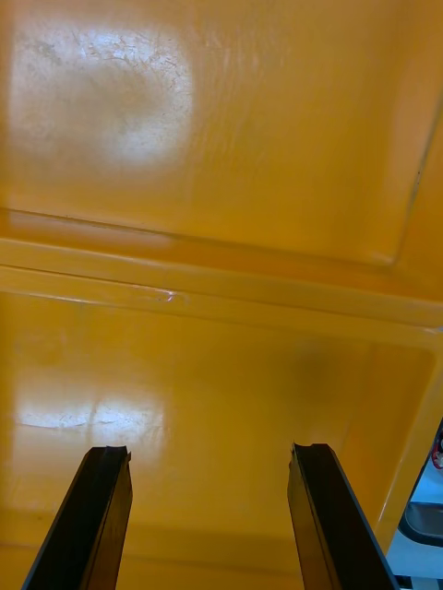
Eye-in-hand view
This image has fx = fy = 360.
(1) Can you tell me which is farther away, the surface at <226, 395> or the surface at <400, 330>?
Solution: the surface at <226, 395>
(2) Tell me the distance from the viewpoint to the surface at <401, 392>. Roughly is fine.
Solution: ~0.24 meters
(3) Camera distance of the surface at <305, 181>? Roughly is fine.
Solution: ~0.24 meters
